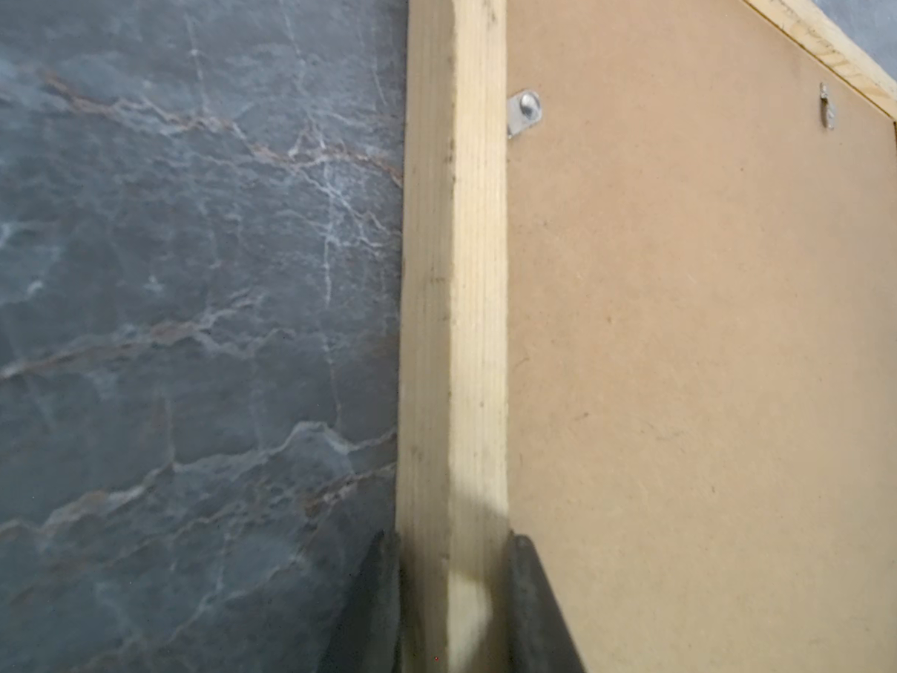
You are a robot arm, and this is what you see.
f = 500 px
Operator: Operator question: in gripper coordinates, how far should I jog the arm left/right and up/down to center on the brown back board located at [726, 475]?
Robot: right by 3.3 in and down by 1.1 in
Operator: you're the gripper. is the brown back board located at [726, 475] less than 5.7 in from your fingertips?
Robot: yes
